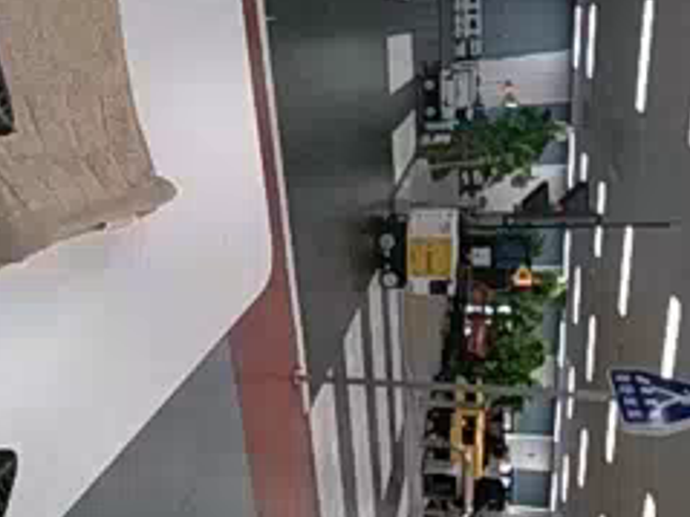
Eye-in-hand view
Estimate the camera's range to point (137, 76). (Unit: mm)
That's 392 mm.

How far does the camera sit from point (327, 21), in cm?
Looks like 419.7 cm.

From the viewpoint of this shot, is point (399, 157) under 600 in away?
yes

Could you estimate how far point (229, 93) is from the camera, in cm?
Around 52.8 cm.

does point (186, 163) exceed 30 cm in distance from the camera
yes

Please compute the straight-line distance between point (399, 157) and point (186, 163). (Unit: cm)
Best guess: 687.6 cm.

